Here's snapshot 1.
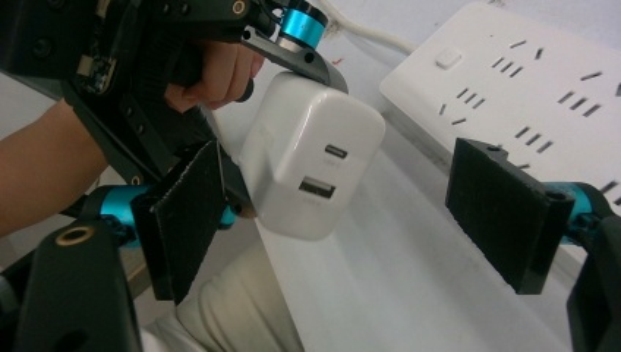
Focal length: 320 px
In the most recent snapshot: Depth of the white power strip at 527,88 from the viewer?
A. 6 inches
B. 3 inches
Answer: A
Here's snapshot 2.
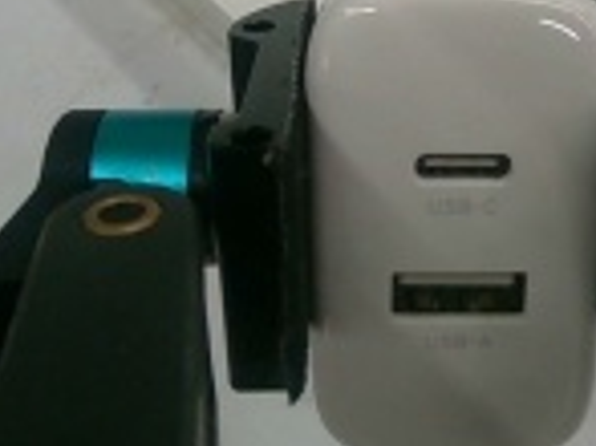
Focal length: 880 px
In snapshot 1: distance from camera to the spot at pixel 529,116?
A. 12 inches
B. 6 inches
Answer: B
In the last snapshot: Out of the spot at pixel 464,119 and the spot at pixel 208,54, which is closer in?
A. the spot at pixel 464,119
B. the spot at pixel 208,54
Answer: A
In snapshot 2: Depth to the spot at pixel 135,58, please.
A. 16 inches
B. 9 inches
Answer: B
